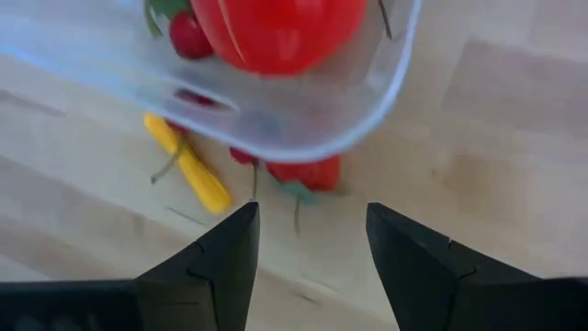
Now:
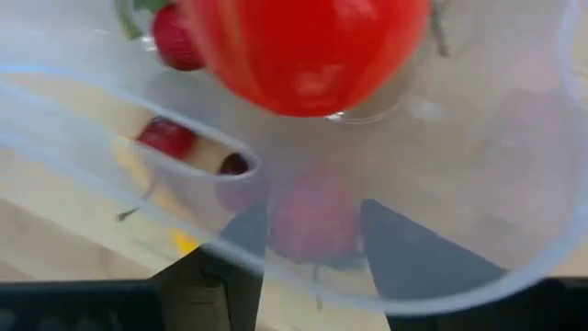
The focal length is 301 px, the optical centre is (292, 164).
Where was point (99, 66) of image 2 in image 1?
[136, 59]
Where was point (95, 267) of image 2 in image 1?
[130, 234]
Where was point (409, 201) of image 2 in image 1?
[392, 146]
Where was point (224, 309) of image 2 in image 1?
on the gripper
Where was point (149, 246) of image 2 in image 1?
[176, 210]
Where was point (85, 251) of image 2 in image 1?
[122, 220]
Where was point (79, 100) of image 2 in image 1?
[119, 88]
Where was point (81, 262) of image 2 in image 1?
[119, 231]
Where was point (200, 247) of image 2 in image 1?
on the gripper
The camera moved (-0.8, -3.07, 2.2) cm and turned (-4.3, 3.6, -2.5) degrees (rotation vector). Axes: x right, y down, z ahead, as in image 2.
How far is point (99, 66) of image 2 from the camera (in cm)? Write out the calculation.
Match in image 1: (136, 59)
Lens distortion: small
Without the rotation = (136, 59) rotated by (4.3, -3.6, 2.5) degrees = (111, 21)
Shift in y = 21 - 66 = -45 px
Pixels from centre = 21 - 164 = -143 px
Depth = (focal length · move down - pixels from centre · move ahead) / shift = (301 · (-3.07) - (-143) · 2.2) / (-45) = (-924.07 - (-314.6)) / (-45) = -609.47 / (-45) = 13.5 cm
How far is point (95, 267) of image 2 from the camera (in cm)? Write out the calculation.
Match in image 1: (130, 234)
Lens distortion: small
Without the rotation = (130, 234) rotated by (4.3, -3.6, 2.5) degrees = (105, 205)
Shift in y = 205 - 267 = -62 px
Pixels from centre = 205 - 164 = 41 px
Depth = (focal length · move down - pixels from centre · move ahead) / shift = (301 · (-3.07) - 41 · 2.2) / (-62) = (-924.07 - 90.2) / (-62) = -1014.27 / (-62) = 16.4 cm
